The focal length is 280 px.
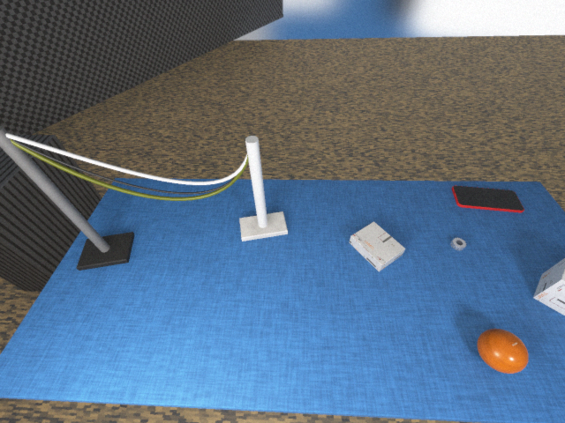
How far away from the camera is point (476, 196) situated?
0.732m

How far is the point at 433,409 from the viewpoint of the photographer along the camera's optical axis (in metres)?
0.444

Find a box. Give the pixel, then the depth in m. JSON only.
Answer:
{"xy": [376, 246], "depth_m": 0.615}

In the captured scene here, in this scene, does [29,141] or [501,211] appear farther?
[501,211]

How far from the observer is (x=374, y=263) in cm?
60.5

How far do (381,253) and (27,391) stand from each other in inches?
27.69

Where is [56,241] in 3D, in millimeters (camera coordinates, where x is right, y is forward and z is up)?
(-1211, 1477, -163)

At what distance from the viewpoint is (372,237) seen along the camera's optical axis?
63.1cm

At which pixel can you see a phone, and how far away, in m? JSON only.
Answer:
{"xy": [487, 198], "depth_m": 0.727}

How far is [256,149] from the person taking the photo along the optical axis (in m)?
0.503

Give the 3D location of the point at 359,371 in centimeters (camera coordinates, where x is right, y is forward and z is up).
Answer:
(13.5, 48.2, -27.9)

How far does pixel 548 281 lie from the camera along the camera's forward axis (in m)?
0.540

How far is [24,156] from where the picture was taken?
44.2 cm

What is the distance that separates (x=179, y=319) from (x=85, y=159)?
339 millimetres

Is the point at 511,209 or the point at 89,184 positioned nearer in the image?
the point at 511,209

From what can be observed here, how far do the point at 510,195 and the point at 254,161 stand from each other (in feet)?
2.273

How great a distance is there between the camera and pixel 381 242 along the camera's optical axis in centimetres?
62.1

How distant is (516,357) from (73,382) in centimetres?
74.0

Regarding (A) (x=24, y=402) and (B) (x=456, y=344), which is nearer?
(B) (x=456, y=344)
